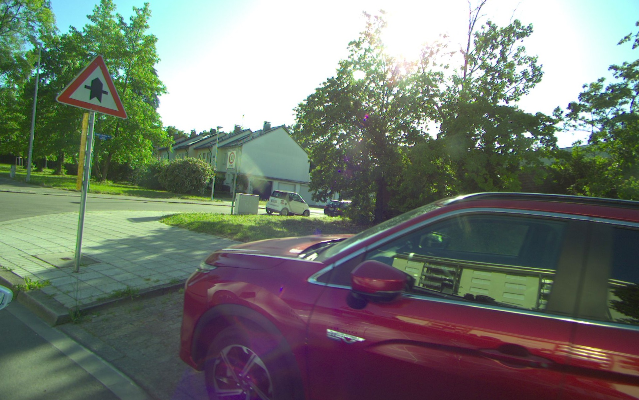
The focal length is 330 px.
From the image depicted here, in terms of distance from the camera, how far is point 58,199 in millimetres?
14999

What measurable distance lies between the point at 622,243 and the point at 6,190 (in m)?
22.3

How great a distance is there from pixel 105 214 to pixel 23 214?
2090mm

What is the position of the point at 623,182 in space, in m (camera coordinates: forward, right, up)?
(8.56, 7.90, 0.67)

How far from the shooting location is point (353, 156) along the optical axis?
1446 centimetres

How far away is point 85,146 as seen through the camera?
26056 millimetres

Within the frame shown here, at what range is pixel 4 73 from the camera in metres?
23.2

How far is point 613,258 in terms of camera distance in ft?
4.37

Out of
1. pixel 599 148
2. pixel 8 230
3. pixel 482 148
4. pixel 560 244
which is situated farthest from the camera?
pixel 482 148

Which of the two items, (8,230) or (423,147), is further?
(423,147)

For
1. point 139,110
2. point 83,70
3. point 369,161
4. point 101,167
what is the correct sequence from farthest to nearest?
point 101,167 → point 139,110 → point 369,161 → point 83,70

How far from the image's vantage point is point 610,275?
1312mm

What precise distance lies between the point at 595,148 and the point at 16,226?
14.3 meters

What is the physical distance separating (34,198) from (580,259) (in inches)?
729

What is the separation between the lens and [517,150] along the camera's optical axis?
9598 mm

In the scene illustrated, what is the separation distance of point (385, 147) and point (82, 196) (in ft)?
53.8

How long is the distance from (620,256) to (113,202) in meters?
19.5

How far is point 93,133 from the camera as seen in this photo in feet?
86.0

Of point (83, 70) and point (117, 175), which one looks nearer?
point (83, 70)

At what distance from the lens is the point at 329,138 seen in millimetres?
16596

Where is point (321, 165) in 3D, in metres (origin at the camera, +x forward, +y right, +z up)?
(15.63, 0.03, 1.98)

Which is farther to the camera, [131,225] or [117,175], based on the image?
[117,175]

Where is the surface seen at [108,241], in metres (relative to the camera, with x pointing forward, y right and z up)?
(6.81, -4.39, -0.64)
